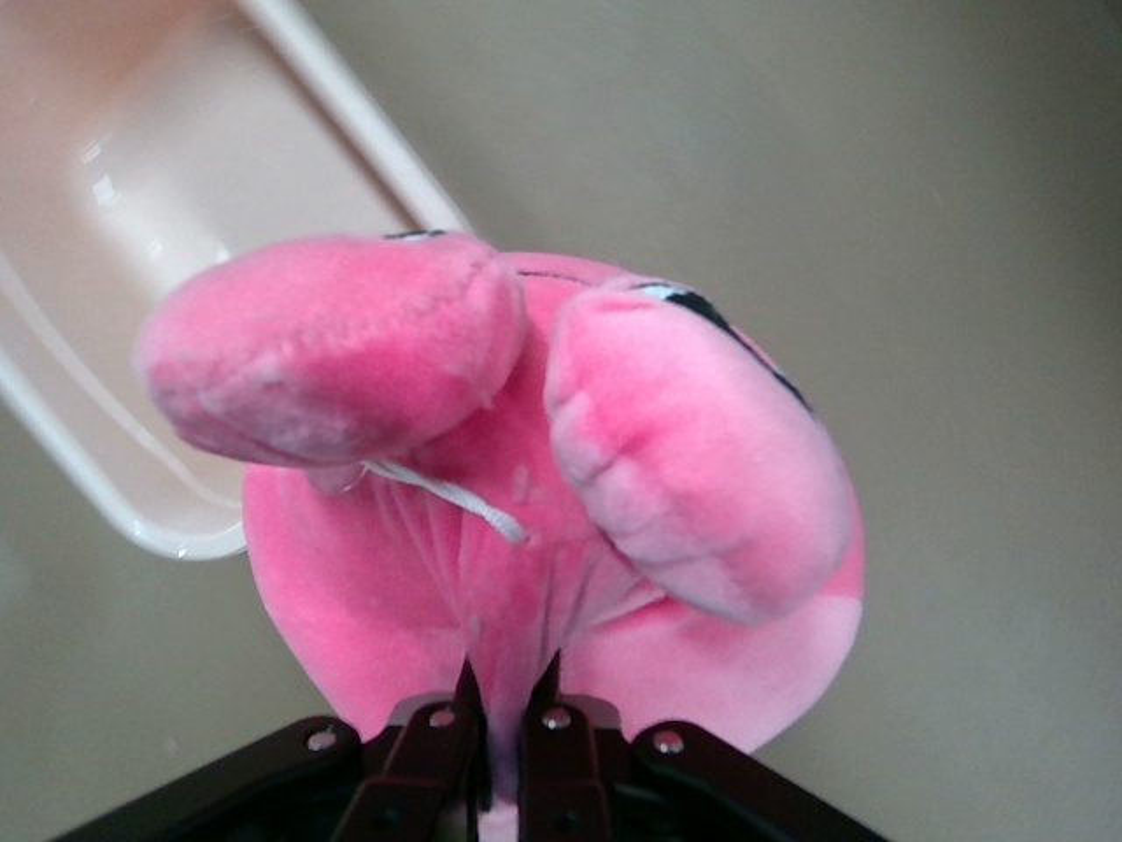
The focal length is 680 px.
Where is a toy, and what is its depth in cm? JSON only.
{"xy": [519, 456], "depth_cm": 13.3}
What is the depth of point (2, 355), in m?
0.334
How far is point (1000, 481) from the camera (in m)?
0.432
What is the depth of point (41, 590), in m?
0.524
